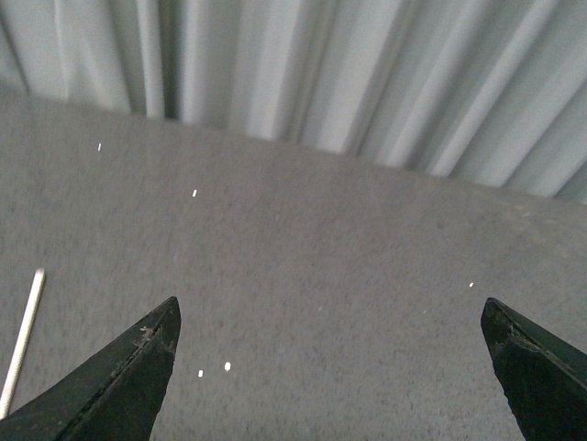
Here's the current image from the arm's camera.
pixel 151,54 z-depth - 531 mm
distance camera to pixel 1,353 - 290 mm
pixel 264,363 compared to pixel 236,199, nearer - pixel 264,363
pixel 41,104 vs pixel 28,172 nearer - pixel 28,172
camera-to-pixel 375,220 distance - 534 mm
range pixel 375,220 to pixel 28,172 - 455 mm
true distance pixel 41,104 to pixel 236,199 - 340 mm
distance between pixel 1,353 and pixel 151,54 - 427 mm
